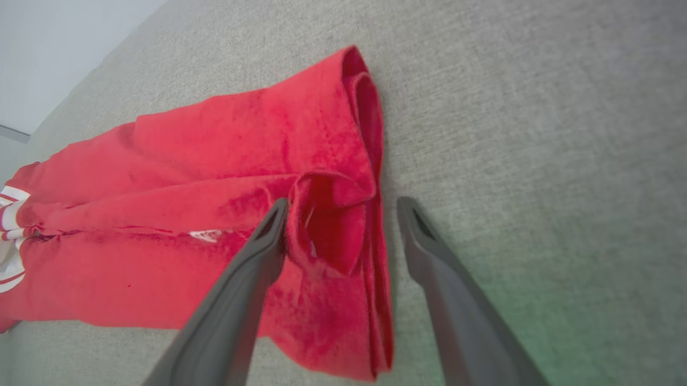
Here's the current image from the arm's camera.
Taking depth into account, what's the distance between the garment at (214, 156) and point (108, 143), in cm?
~12 centimetres

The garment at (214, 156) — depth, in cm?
~14 centimetres

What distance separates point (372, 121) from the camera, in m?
~0.11 metres

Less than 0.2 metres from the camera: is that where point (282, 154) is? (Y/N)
Y

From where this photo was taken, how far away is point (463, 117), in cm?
~10 centimetres

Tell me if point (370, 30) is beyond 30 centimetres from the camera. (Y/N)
N

